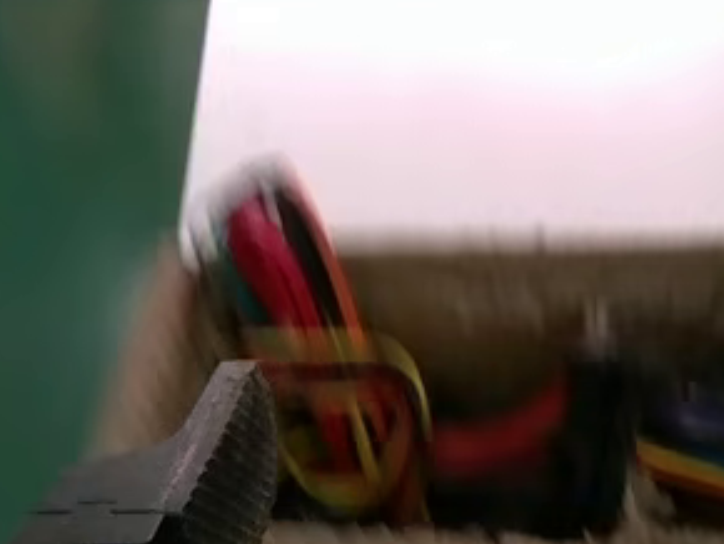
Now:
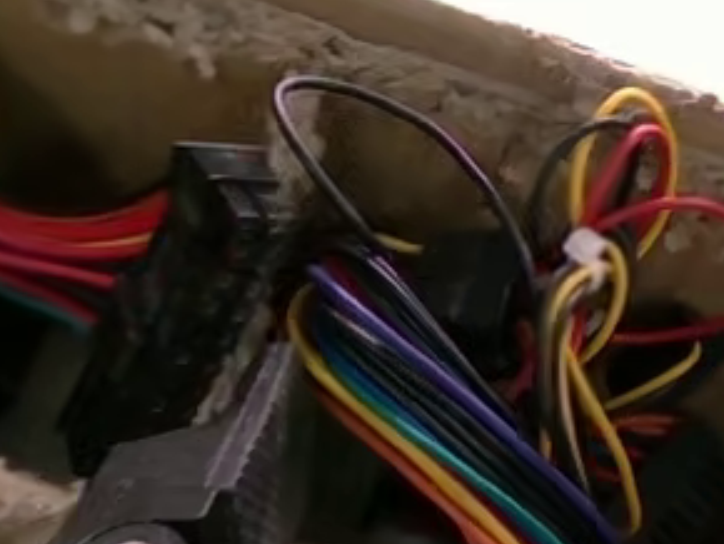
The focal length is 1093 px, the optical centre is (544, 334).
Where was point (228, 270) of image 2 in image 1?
[624, 404]
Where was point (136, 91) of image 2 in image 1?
[498, 345]
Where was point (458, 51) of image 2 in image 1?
[671, 261]
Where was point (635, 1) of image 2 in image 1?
[669, 200]
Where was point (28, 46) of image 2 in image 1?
[435, 340]
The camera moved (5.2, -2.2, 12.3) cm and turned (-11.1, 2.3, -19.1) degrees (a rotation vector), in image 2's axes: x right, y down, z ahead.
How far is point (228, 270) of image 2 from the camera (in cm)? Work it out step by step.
Match in image 1: (624, 404)
Lens distortion: small
With the camera's turn undone = (624, 404) rotated by (11.1, -2.3, 19.1) degrees = (589, 211)
Disparity in x = 589 - 228 = 361 px
Pixels from centre = 589 - 544 = 45 px
Depth = (focal length · move right - pixels from centre · move ahead) / disparity = (1093 · 5.2 - 45 · 12.3) / 361 = (5683.6 - 553.5) / 361 = 5130.1 / 361 = 14.2 cm
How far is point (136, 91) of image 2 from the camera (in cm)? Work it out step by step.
Match in image 1: (498, 345)
Lens distortion: small
With the camera's turn undone = (498, 345) rotated by (11.1, -2.3, 19.1) degrees = (488, 111)
Disparity in x = 488 - 136 = 352 px
Pixels from centre = 488 - 544 = -56 px
Depth = (focal length · move right - pixels from centre · move ahead) / disparity = (1093 · 5.2 - (-56) · 12.3) / 352 = (5683.6 - (-688.8)) / 352 = 6372.4 / 352 = 18.1 cm
